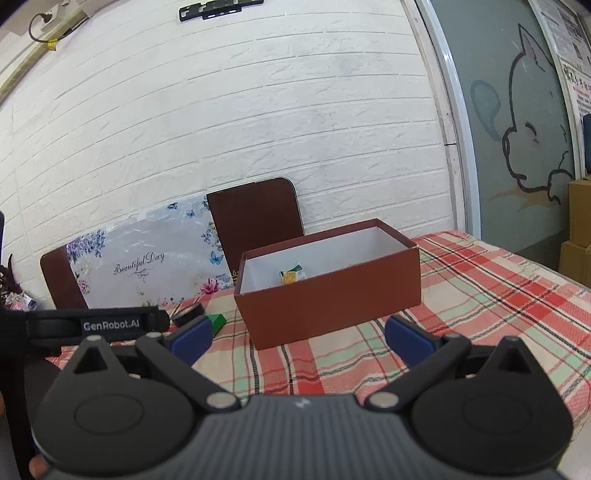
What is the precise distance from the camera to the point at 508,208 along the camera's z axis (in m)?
0.736

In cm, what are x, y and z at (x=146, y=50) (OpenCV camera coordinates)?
(-40.3, -53.0, 47.5)

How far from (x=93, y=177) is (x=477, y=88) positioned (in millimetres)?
1138

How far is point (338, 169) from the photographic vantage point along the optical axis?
0.644 m

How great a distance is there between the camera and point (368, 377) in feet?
0.927

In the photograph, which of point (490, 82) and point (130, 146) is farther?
point (490, 82)

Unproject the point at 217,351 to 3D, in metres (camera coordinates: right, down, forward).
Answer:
(-0.135, 0.152, 0.403)

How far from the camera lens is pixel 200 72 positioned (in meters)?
0.524

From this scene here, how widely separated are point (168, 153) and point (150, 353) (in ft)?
2.058

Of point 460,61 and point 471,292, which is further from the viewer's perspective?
point 460,61

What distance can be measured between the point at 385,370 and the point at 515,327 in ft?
0.615

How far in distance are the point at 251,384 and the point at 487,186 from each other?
2.755 ft

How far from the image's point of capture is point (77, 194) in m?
0.542

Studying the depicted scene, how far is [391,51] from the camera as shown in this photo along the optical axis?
0.575 m

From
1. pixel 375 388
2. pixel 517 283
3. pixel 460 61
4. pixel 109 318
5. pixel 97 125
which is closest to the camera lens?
pixel 109 318

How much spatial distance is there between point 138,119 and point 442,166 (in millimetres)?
823

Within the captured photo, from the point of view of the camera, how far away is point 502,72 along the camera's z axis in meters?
0.603

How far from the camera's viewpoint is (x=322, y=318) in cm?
38.4

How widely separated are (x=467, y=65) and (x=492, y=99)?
0.459ft

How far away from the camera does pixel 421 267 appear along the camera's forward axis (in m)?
0.515

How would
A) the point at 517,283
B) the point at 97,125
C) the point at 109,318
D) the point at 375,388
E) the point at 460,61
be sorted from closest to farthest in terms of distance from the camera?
the point at 109,318 < the point at 375,388 < the point at 517,283 < the point at 97,125 < the point at 460,61

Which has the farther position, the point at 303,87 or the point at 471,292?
the point at 303,87

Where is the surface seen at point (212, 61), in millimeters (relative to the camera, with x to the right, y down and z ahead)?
(-219, -472, 522)
